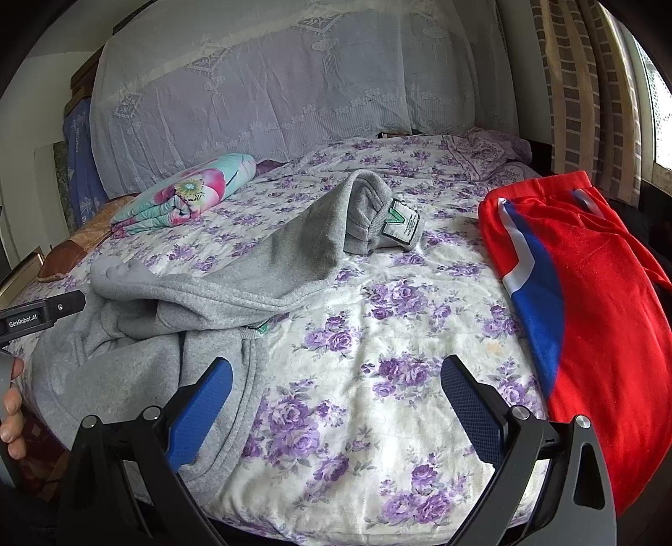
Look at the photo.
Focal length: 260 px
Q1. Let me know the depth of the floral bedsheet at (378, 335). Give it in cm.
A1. 22.4 cm

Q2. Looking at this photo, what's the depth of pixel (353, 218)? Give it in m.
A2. 0.314 m

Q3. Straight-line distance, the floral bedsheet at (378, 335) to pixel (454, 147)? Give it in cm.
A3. 76.7 cm

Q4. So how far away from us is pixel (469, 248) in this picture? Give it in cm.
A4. 32.8 cm

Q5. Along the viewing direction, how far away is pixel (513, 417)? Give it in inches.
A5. 2.4 in

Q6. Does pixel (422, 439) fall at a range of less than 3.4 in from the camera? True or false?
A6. false

